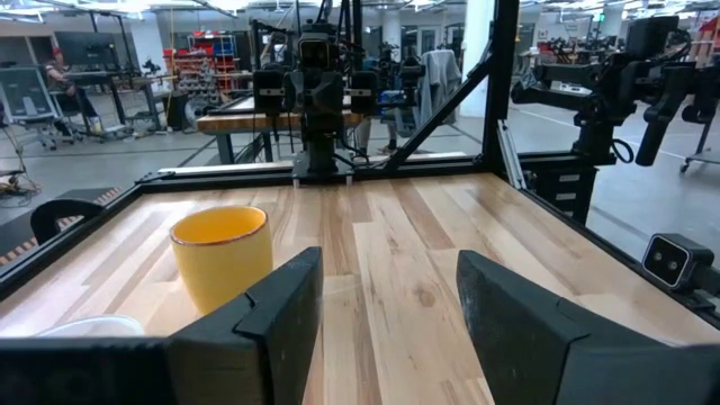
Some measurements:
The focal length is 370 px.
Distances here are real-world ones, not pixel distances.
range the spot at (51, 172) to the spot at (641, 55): 437 cm
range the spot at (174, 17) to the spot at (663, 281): 506 cm
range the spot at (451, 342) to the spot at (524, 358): 28 cm
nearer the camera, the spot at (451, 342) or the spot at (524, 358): the spot at (524, 358)
